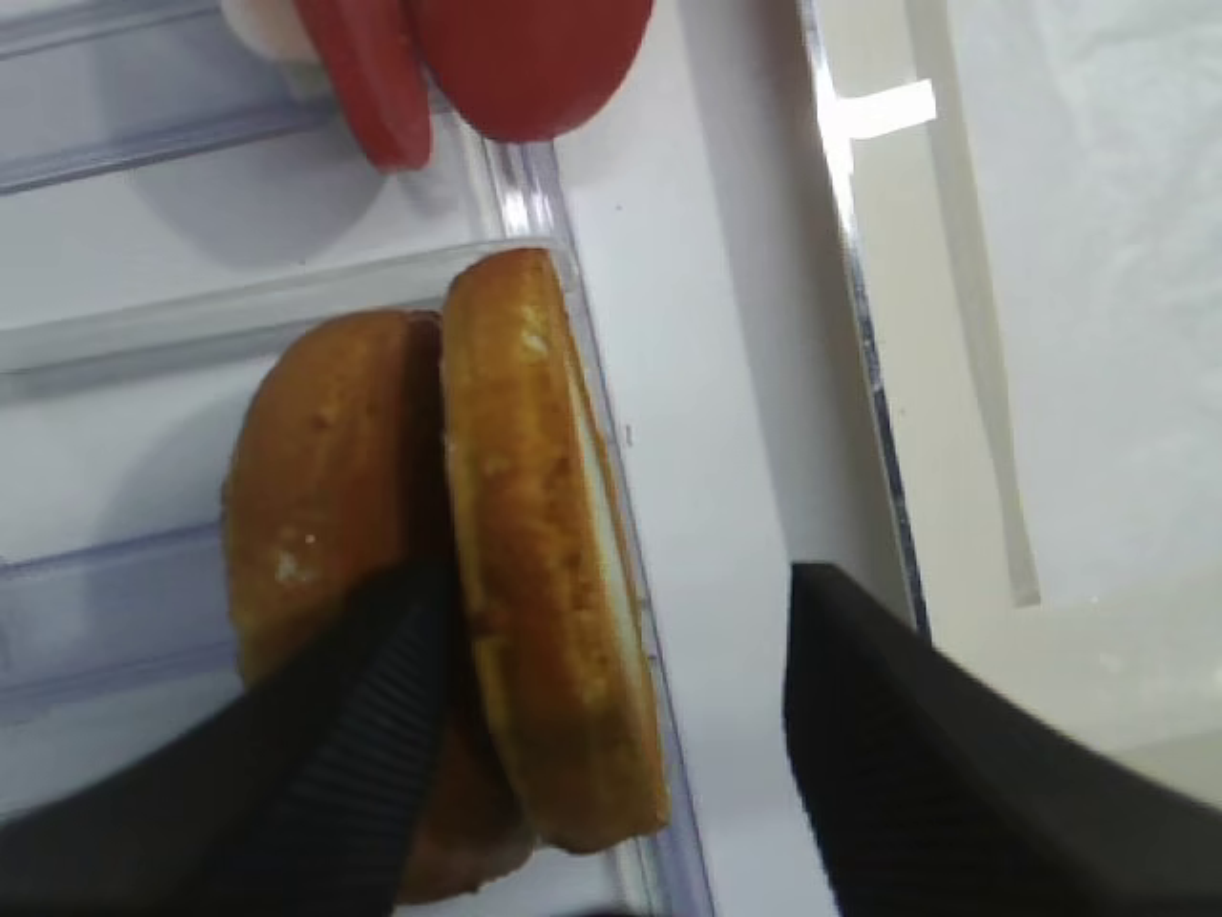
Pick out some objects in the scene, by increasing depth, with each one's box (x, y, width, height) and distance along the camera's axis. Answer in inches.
1. brown bread loaf: [443, 250, 225, 602], 4.3 in
2. brown bread loaf: [223, 309, 312, 593], 4.6 in
3. red plastic object: [296, 0, 136, 172], 5.8 in
4. red plastic object: [403, 0, 250, 141], 6.6 in
5. clear plastic container: [0, 0, 334, 195], 8.2 in
6. clear plastic container: [0, 107, 550, 227], 8.4 in
7. clear plastic container: [0, 141, 712, 776], 8.5 in
8. white tray: [802, 0, 420, 804], 8.8 in

